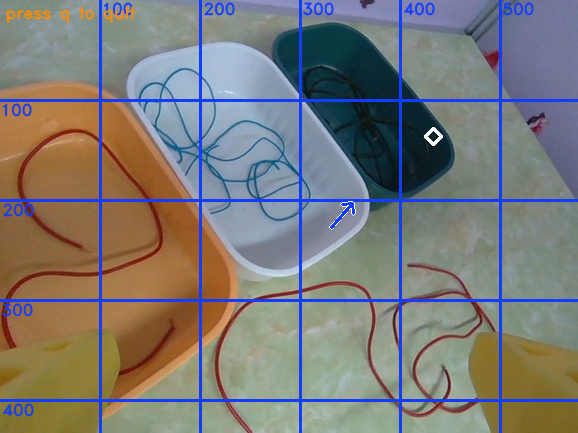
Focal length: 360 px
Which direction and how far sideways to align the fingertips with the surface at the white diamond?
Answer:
7 inches to the right
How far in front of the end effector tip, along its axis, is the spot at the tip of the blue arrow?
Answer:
10 inches
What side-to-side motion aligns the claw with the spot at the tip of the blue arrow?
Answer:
2 inches to the right
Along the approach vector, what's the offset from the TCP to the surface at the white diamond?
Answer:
15 inches
